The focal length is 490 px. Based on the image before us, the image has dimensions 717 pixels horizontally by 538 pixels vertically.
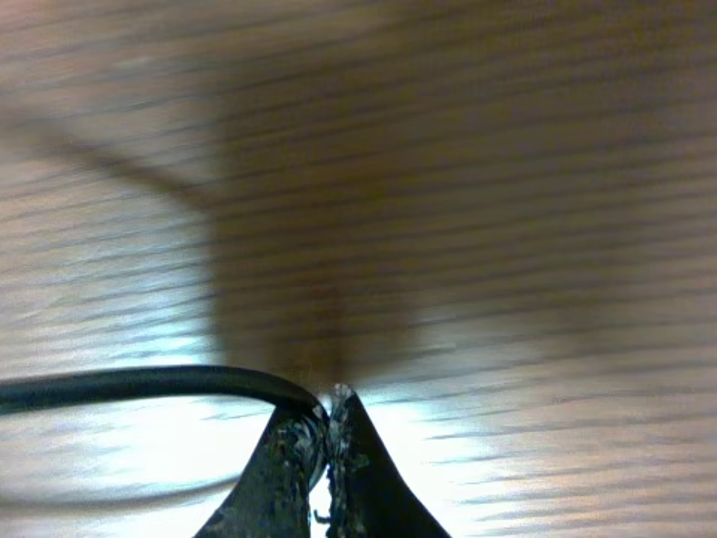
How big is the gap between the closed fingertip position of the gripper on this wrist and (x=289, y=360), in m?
0.018

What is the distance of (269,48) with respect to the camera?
0.290 ft

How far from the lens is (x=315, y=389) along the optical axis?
0.105 meters

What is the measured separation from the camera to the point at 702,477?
0.114 m

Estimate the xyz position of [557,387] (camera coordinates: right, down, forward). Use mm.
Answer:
(42, 25, 107)

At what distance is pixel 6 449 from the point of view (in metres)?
0.104

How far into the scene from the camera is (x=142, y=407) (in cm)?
10.3

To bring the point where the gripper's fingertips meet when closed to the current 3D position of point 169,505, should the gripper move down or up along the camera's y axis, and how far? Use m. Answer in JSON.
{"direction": "down", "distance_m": 0.021}

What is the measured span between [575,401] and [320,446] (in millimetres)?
62

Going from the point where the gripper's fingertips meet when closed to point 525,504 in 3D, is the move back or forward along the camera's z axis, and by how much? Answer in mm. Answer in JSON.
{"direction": "forward", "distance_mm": 19}

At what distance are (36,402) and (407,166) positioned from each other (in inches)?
3.77

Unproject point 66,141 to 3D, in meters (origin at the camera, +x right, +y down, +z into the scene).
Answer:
(-0.058, -0.025, 0.090)

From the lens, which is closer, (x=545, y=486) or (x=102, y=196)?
(x=102, y=196)

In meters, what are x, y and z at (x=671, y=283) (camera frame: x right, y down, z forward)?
(0.062, 0.003, 0.103)

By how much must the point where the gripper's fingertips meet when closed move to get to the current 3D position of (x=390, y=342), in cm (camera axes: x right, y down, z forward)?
(1.7, -1.9, 0.9)

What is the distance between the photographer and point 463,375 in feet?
0.346

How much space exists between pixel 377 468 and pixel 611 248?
66 millimetres

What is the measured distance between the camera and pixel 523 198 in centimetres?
9.8

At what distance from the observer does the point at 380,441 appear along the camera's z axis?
76 millimetres

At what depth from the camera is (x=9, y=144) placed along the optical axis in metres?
0.089

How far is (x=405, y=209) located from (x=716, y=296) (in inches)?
2.56

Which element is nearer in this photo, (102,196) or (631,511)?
(102,196)

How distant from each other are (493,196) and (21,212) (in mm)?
95

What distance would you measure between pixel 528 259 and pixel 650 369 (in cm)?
3.6
